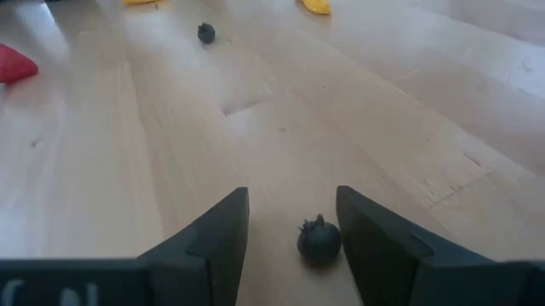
* **camera proximity the dark berry seen at x=319, y=240 vs the surface at x=323, y=151:** The dark berry seen at x=319, y=240
* **the surface at x=455, y=150 to the dark berry seen at x=319, y=240 dist:** 7.8 centimetres
* **distance from camera to the surface at x=405, y=167:** 11.9 centimetres
* **distance from camera to the surface at x=192, y=65:** 20.5 centimetres
* **distance camera to the surface at x=455, y=150:** 12.0 centimetres
